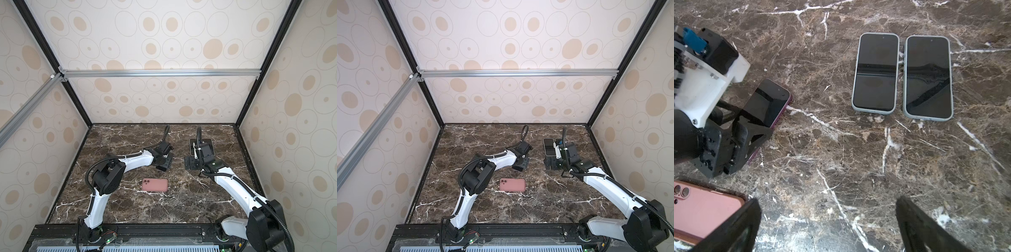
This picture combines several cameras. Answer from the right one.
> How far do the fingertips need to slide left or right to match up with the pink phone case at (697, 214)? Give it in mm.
219 left
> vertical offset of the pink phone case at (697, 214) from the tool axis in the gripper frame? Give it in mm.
144 down
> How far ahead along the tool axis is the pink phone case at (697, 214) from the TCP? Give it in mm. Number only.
88
